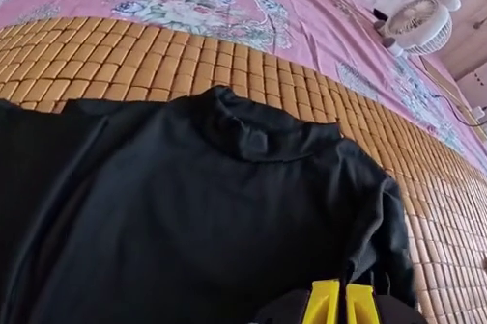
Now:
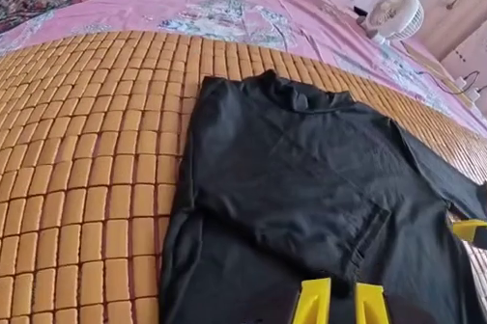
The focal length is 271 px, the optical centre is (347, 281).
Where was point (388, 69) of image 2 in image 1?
[401, 89]
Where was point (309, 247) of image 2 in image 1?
out of view
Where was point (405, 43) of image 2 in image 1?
[424, 59]
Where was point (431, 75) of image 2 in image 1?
[447, 100]
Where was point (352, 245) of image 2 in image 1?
out of view
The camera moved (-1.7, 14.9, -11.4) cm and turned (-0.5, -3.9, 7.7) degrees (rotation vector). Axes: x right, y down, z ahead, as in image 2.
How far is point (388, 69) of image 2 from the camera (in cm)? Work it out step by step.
In image 1: (401, 89)
Lens distortion: too large to triangulate
Depth ≈ 75.6 cm
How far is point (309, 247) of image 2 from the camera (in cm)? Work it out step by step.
In image 1: out of view, so can't triangulate
Depth ≈ 30.6 cm
